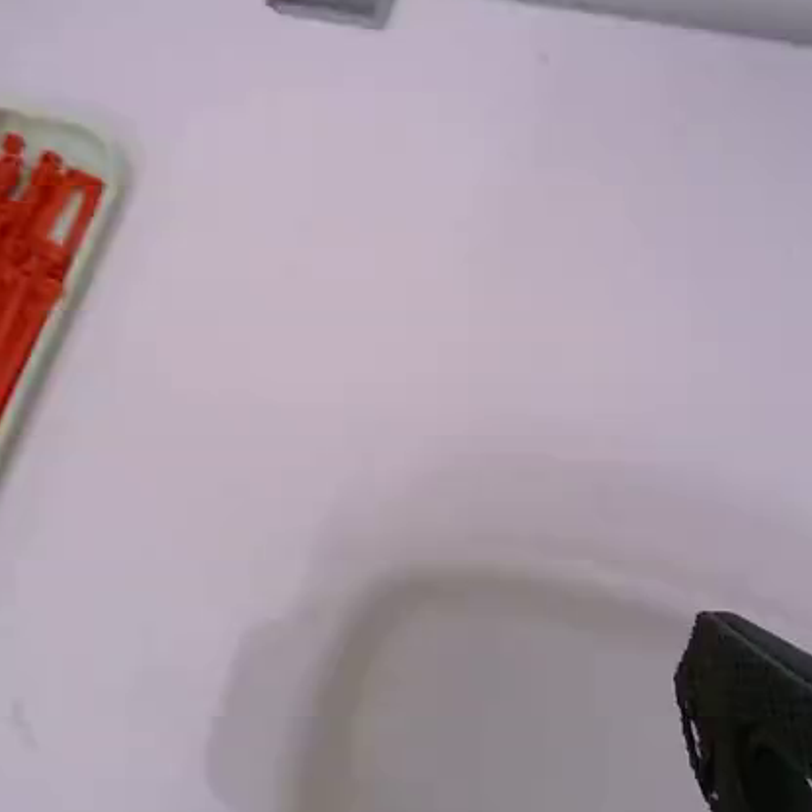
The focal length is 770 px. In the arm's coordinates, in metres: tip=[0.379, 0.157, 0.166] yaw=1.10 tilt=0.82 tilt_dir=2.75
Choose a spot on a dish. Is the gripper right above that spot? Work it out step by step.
Dish: at (529, 686)
Where the gripper would land: (370, 671)
Offset right in the picture ≈ 0.057 m
Offset up in the picture ≈ -0.006 m
Picture right, in the arm's axes = (cos(yaw), sin(yaw)) = (cos(1.10), sin(1.10)) = (0.454, 0.891)
Picture up, in the arm's axes = (-sin(yaw), cos(yaw)) = (-0.891, 0.454)
Move = offset right × picture right + offset up × picture up = 0.057 × (0.454, 0.891) + (-0.006) × (-0.891, 0.454) = (0.031, 0.048) m
Goal = tip + move = (0.379, 0.157) + (0.031, 0.048) = (0.410, 0.205) m
Length of the move = √(0.031² + 0.048²) = 0.057 m
Lined up (within 0.02 m)? 0.057 ≥ 0.02, so no
